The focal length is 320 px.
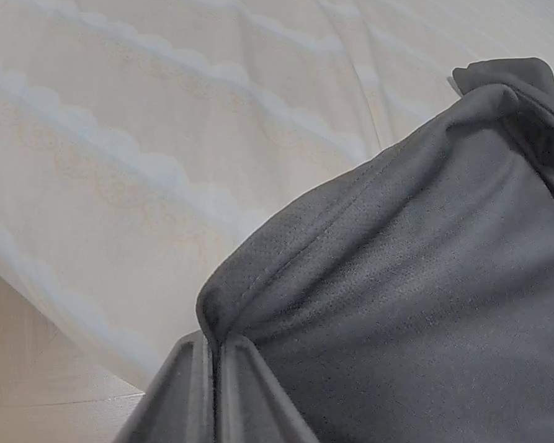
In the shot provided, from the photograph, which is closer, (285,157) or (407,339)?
(407,339)

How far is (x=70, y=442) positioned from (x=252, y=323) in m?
0.519

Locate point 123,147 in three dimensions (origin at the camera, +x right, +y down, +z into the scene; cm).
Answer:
(-7.5, -3.5, 14.3)

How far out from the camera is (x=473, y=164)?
0.193 metres

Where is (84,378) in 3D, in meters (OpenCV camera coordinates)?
(-0.304, 0.272, 0.452)

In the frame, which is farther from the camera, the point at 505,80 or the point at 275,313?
the point at 505,80

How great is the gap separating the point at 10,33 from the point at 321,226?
9.30 inches

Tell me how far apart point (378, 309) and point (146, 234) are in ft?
0.346

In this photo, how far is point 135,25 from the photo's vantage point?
17.9cm

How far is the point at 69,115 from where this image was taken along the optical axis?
5.52 inches

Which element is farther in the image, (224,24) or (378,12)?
(378,12)

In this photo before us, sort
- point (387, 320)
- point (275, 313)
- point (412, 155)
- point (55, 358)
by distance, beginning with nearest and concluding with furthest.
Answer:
point (275, 313) → point (387, 320) → point (412, 155) → point (55, 358)

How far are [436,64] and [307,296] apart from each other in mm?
245

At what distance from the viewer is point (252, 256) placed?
11.5 cm

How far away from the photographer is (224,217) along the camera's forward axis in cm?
14.5

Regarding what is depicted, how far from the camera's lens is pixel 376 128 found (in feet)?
0.632

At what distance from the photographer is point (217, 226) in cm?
14.3

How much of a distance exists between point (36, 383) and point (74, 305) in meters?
0.475

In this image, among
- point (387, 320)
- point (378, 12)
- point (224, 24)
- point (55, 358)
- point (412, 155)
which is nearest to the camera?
point (387, 320)

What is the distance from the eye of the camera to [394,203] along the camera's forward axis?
15.2 cm

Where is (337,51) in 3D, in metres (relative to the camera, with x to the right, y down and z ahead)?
(0.048, -0.121, 0.216)

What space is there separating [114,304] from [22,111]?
0.118 m

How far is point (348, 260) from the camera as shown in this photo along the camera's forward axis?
0.137 m
